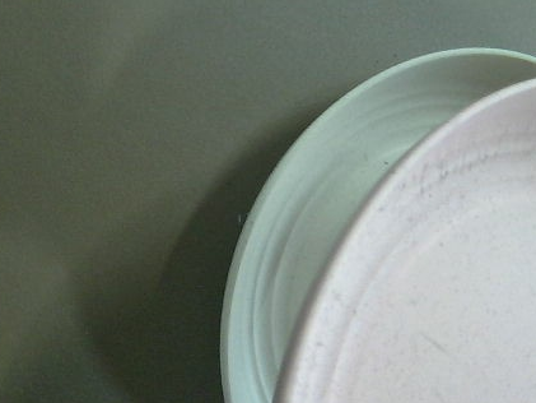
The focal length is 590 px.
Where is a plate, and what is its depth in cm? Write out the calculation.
Location: (308, 202)
Edge pixels: (221, 372), (471, 49)
Size in the image = √((471 - 221)² + (372 - 49)²) = 408 px
Physical size ≈ 15.6 cm
Distance from the camera = focal length × physical size / size in the image = 590 × 15.6 / 408 = 22.6 cm
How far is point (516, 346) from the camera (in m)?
0.206
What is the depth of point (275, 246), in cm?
22.4
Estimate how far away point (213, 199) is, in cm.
24.2
